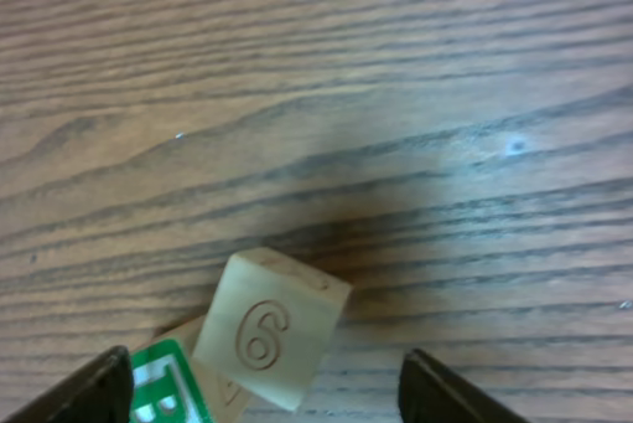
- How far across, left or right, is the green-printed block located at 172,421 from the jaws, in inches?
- Close to 1in to the left.
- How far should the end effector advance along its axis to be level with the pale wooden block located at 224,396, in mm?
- 9mm along the approach axis.
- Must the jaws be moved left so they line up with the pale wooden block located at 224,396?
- yes
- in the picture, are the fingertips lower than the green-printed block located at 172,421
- No.
